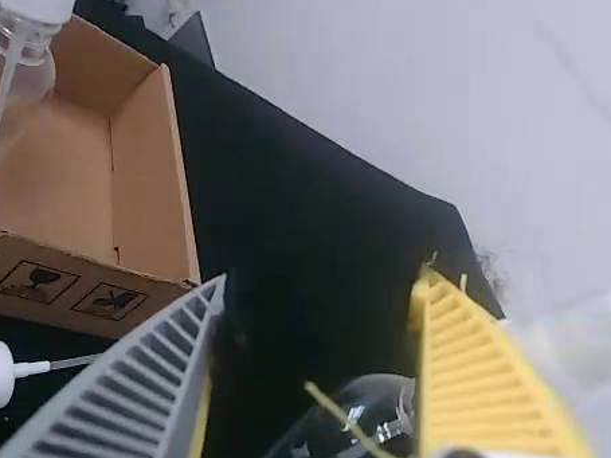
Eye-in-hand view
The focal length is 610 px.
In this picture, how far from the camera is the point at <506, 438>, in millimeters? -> 89 millimeters.
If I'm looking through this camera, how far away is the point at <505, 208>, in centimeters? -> 77.0 centimeters.
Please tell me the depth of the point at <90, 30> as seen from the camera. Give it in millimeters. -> 318 millimeters.
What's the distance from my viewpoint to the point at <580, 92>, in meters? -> 0.716 meters.
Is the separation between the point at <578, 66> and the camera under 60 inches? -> Yep.
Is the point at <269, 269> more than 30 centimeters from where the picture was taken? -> Yep.
